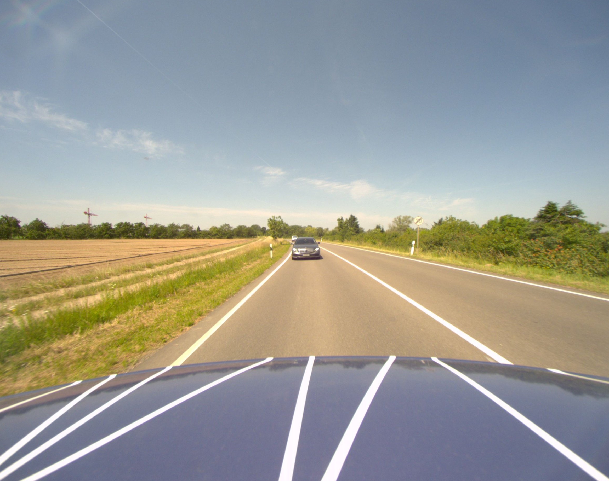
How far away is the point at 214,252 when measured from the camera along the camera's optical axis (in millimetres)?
22991

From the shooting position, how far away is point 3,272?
12.5 meters

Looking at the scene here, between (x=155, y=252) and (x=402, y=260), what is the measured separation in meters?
24.1

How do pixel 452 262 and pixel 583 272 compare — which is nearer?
pixel 583 272

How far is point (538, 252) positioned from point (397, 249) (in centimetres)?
1170

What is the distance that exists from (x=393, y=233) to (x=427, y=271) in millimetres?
18862

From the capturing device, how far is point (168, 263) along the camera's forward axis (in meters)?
15.0

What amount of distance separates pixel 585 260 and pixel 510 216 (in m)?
56.1

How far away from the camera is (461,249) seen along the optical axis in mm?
14759

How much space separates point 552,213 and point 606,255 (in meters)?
46.7

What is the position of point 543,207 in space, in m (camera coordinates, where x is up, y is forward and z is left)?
(6.15, 43.19, -44.93)

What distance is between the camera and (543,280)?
7659 mm

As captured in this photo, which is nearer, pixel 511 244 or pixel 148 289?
pixel 148 289

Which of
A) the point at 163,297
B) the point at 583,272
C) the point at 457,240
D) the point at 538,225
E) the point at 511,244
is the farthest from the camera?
the point at 538,225

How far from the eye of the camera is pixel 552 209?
138 feet

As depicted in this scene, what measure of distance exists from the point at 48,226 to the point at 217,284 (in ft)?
333

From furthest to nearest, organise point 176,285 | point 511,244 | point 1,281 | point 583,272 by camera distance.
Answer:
point 511,244 → point 1,281 → point 583,272 → point 176,285

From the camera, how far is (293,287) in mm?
7890

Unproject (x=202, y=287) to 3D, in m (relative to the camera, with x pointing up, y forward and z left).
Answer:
(-1.68, 8.65, 3.62)

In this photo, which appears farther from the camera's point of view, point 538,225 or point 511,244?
point 538,225

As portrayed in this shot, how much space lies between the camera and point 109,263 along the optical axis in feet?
51.4

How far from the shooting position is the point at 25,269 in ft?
43.0

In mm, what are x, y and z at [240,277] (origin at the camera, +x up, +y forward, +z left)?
(-1584, 10459, 2756)
